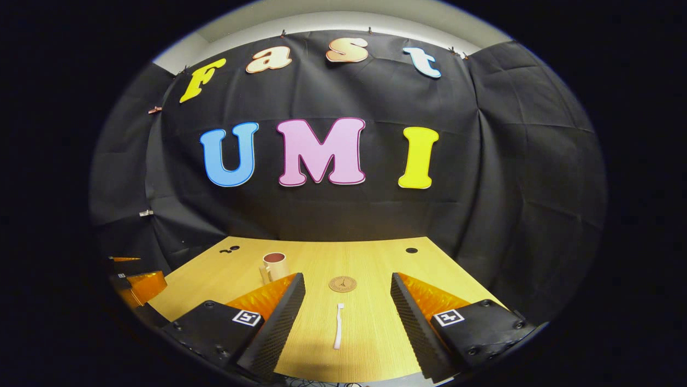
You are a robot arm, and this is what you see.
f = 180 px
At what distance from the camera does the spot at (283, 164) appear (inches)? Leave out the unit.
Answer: 26.0
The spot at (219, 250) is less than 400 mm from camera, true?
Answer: nope
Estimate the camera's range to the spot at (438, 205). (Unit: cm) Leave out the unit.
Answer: 78.2
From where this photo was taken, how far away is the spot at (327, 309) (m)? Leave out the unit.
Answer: 0.367
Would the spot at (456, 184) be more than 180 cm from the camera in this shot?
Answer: nope
